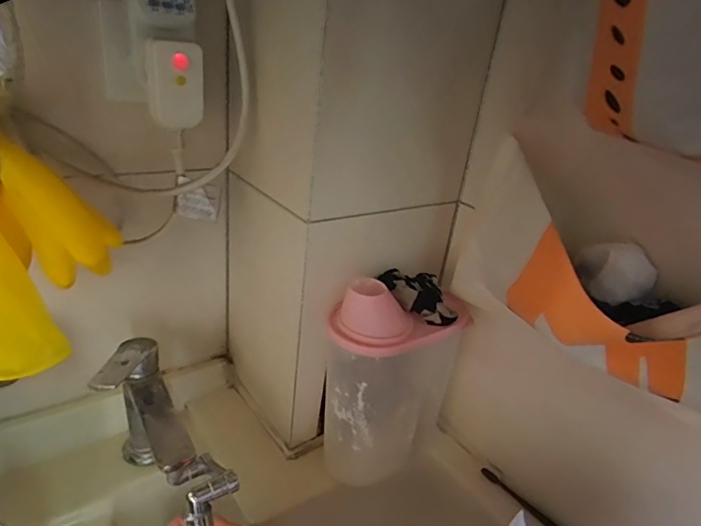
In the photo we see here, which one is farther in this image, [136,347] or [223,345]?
[223,345]

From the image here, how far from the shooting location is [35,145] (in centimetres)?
41.9

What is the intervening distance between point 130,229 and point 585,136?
471 mm

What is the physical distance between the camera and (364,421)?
480 millimetres

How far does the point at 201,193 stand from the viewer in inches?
18.25

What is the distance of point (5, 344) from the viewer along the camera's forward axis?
31.9 cm

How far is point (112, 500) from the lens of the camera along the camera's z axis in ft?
1.70

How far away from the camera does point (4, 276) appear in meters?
0.31

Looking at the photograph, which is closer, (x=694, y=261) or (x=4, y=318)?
(x=4, y=318)

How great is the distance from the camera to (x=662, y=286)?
363 millimetres

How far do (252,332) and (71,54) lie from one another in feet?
1.23

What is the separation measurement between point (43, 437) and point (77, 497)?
0.09 m

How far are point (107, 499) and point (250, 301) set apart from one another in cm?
27.5

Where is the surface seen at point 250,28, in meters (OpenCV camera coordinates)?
(-0.099, -0.233, 0.455)

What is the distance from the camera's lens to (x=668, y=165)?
0.33m

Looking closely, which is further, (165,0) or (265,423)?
(265,423)

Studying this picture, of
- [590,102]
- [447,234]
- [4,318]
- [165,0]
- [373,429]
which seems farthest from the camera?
[447,234]

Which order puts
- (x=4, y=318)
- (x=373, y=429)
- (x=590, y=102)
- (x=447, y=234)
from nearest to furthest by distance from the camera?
1. (x=4, y=318)
2. (x=590, y=102)
3. (x=373, y=429)
4. (x=447, y=234)

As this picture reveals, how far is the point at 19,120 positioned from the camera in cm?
40.4

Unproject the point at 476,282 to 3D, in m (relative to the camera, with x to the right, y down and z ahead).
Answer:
(0.133, 0.021, 0.485)

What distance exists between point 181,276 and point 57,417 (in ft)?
0.75

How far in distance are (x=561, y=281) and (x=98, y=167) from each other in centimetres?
44.7

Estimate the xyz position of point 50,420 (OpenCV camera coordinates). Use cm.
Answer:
(-36.8, 19.3, 56.3)
